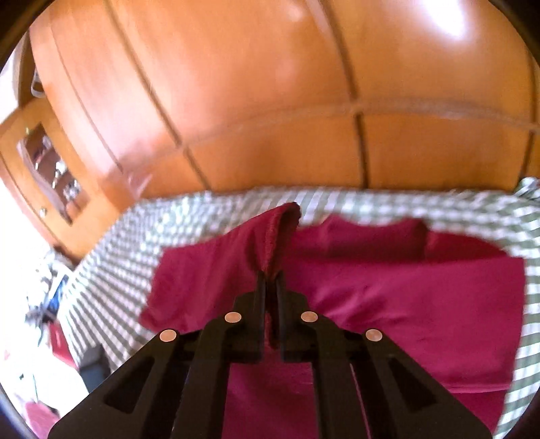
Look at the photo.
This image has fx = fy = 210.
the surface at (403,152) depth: 11.3 in
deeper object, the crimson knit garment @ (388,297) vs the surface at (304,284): the surface at (304,284)
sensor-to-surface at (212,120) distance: 15.2 in
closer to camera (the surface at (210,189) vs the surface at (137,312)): the surface at (137,312)
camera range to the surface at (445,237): 8.2 in
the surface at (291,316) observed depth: 3.2 in
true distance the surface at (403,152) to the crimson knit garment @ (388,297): 9.7 in
